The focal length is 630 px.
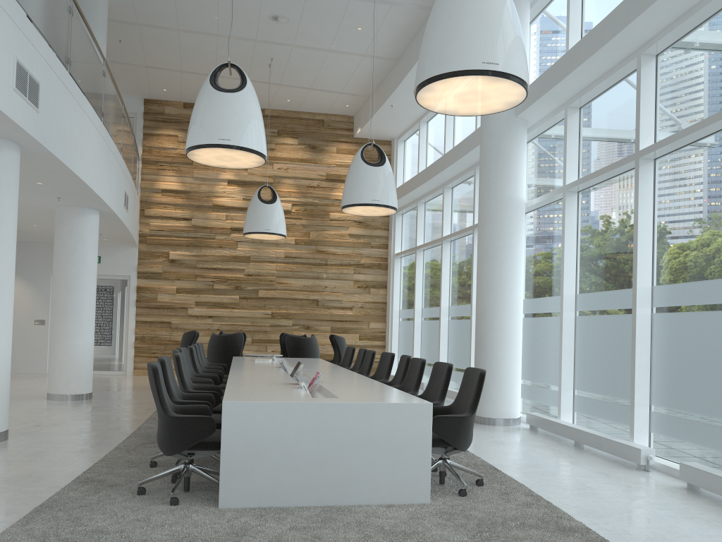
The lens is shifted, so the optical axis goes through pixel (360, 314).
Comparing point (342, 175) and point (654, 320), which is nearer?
point (654, 320)

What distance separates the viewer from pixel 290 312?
51.1ft

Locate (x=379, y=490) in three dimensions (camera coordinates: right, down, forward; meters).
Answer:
(0.13, 1.26, 4.47)

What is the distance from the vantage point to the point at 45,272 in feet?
48.4

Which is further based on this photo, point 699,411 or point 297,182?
point 297,182

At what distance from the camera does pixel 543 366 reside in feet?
29.0

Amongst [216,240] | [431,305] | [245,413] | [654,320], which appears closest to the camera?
[245,413]

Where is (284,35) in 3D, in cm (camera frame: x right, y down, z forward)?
(-143, -520, 1167)

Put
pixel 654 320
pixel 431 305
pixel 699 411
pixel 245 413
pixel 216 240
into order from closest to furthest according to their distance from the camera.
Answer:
pixel 245 413, pixel 699 411, pixel 654 320, pixel 431 305, pixel 216 240

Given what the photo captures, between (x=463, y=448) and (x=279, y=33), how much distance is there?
9441 millimetres

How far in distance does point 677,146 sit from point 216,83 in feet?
15.5

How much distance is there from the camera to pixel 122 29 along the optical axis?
11.6 meters

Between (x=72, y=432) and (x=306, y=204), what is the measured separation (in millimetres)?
9721

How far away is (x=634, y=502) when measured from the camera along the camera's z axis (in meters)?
4.78

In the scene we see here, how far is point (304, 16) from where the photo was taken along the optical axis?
1093 cm

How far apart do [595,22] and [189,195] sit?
408 inches

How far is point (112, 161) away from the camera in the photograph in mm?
10076

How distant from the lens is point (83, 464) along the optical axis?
5526 millimetres

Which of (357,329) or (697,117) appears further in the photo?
(357,329)

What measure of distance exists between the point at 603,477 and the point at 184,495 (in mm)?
3634

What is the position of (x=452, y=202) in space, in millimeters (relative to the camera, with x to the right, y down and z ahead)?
(1857, -2264, 12714)

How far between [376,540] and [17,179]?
5.43 m

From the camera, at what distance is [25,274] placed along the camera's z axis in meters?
14.7
